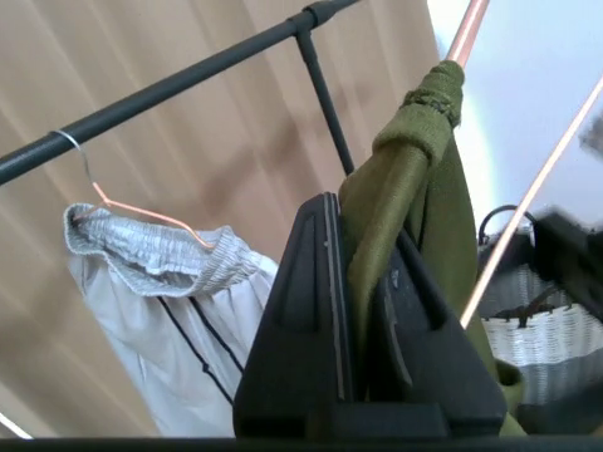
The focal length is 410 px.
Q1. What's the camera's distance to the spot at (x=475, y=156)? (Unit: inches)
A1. Around 48.3 inches.

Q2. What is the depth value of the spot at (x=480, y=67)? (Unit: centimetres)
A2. About 107.0 centimetres from the camera.

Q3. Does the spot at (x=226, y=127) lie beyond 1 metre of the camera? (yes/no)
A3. No.

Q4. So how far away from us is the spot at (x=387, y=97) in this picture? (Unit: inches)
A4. I'd estimate 41.0 inches.

